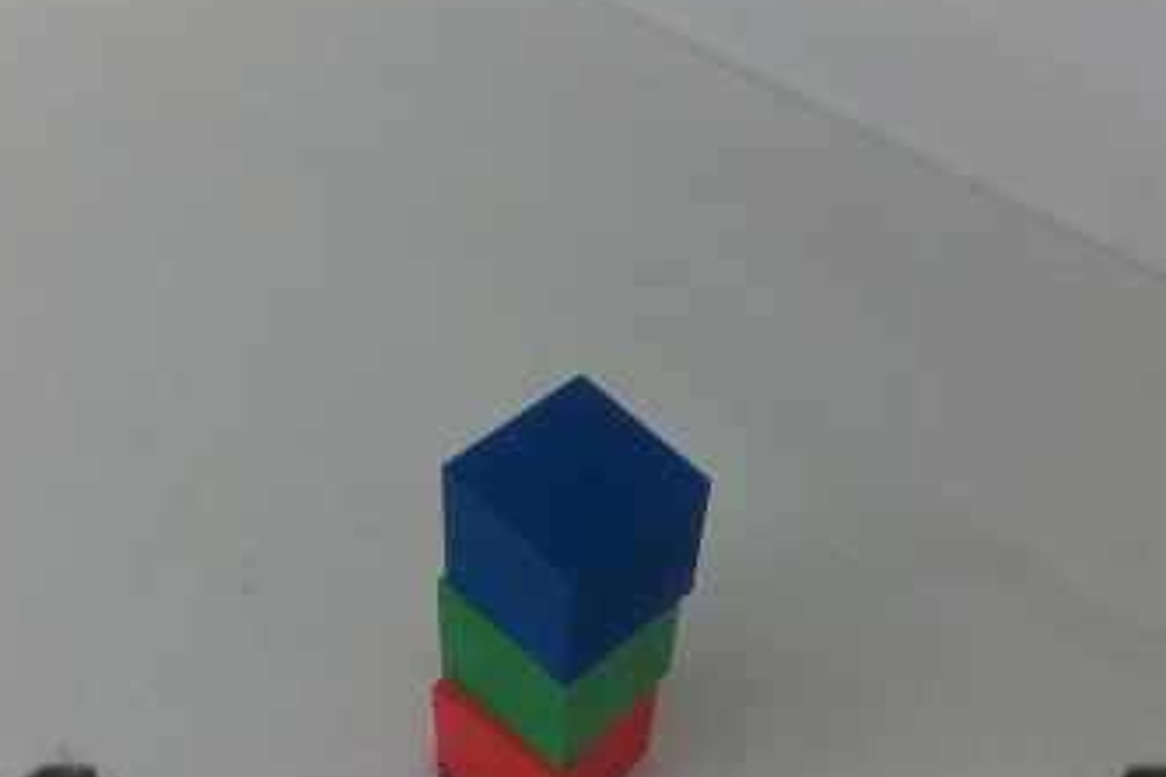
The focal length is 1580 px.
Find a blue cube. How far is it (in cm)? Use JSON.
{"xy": [572, 491], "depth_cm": 40.0}
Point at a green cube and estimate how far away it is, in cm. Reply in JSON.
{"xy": [558, 715], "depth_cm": 43.5}
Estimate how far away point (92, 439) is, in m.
0.590
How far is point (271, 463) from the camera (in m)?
0.585
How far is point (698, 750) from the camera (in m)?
0.521
